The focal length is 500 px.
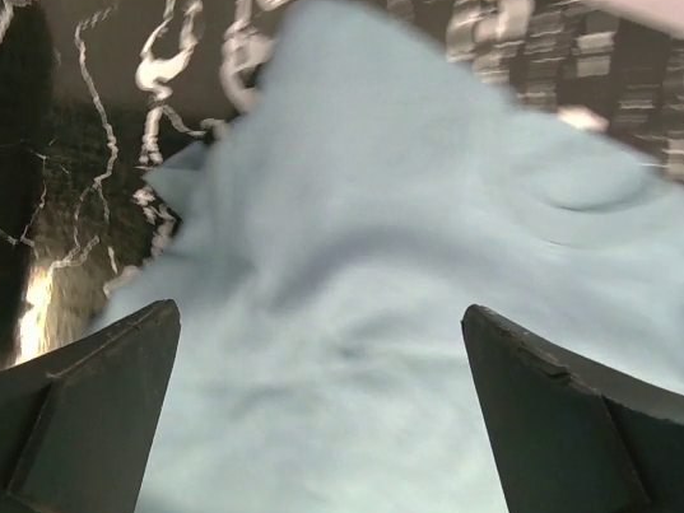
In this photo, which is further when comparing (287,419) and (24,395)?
(287,419)

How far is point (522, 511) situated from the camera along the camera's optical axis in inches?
4.21

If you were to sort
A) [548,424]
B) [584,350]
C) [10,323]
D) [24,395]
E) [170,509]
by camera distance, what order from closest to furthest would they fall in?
[24,395]
[548,424]
[10,323]
[170,509]
[584,350]

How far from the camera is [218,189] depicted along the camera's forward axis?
24.9 cm

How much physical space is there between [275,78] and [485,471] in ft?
0.924

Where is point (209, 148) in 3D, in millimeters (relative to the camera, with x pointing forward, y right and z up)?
(244, -66, 54)

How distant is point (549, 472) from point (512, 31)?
0.891 feet

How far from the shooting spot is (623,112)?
331 mm

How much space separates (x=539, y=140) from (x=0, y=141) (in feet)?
0.959

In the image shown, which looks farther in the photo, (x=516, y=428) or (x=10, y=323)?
(x=10, y=323)

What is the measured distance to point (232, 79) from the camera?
0.798ft

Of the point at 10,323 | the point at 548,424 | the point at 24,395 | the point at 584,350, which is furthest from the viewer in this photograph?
the point at 584,350

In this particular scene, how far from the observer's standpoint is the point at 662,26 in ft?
1.088

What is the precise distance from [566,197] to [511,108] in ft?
0.234

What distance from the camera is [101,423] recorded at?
0.098 metres

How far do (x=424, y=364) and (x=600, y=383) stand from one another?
22.4cm

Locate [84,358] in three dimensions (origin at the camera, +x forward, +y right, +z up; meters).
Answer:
(0.094, -0.050, -0.020)

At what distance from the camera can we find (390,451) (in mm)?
307

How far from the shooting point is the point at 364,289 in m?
0.285

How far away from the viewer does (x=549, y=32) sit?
302 millimetres

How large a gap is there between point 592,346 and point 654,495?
0.319 metres

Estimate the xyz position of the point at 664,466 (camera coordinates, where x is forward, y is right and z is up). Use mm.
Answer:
(63, 40, -26)
